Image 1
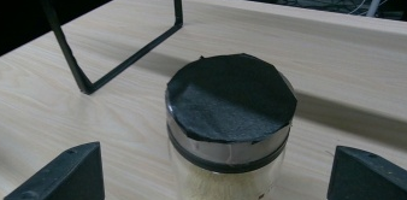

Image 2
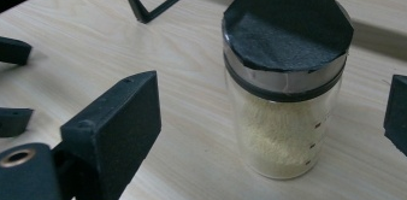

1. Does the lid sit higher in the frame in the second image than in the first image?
Yes
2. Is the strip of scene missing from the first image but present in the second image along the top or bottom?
Bottom
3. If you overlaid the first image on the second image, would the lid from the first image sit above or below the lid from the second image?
Below
